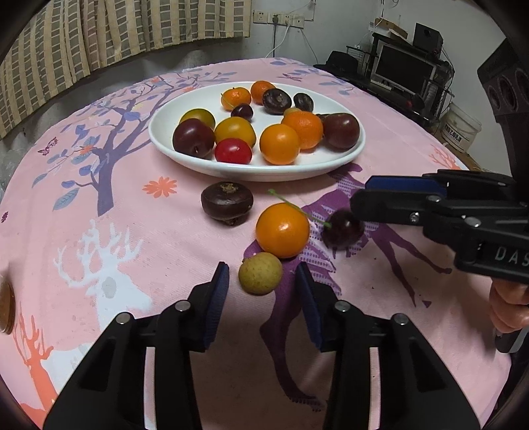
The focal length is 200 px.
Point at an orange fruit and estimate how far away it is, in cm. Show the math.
Pixel: (281, 229)
Opposite edges: (259, 216), (305, 246)
Size in the image = sqrt((305 - 259)^2 + (246 - 216)^2) = 55 px
Real size ≈ 3.4 cm
Distance from the camera = focal length * real size / size in the image = 200 * 3.4 / 55 = 12.4 cm
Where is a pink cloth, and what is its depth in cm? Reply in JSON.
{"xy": [105, 229], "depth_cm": 13.8}
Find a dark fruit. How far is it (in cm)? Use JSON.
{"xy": [276, 100], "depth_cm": 24.9}
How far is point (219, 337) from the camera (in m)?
0.103
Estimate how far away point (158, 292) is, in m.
0.115
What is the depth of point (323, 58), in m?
1.017
